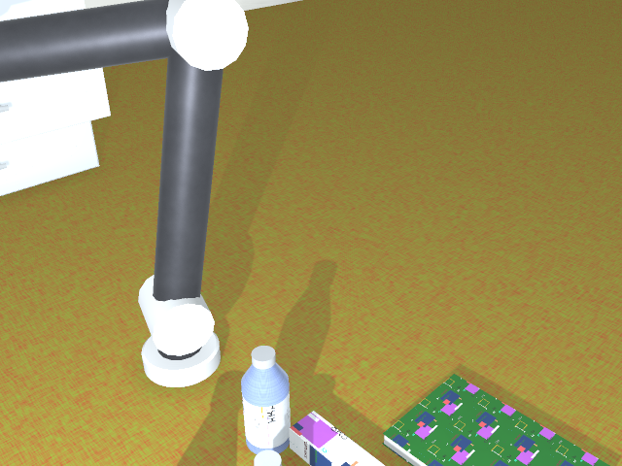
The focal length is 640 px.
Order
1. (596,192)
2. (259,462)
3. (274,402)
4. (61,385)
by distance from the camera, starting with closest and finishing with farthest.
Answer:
(259,462) → (274,402) → (61,385) → (596,192)

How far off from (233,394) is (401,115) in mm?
1249

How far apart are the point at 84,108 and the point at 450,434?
1.051m

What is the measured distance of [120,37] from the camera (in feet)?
2.468

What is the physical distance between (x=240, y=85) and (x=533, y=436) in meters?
1.679

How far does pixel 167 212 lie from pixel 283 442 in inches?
13.51

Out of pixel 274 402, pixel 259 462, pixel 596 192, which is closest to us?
pixel 259 462

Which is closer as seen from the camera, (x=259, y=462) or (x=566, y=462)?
(x=259, y=462)

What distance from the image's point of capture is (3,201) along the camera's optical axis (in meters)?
1.496

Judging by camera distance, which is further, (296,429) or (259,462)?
(296,429)

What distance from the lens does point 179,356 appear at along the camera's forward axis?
3.161 ft

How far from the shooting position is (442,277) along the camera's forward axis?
1.213 m

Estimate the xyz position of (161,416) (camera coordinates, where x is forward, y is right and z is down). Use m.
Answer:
(0.917, -0.213, 0.262)

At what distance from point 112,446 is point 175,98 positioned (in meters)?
0.473

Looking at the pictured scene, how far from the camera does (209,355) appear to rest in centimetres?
97.5

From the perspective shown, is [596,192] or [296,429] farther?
[596,192]

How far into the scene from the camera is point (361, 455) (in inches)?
31.70

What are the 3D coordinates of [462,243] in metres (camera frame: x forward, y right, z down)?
(1.319, 0.310, 0.021)

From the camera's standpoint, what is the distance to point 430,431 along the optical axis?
862 millimetres

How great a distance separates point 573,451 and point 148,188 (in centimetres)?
109.6

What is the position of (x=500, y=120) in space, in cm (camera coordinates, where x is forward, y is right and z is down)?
(192.3, 56.6, -33.6)

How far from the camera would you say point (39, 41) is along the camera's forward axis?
75.1 cm

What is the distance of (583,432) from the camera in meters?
0.885
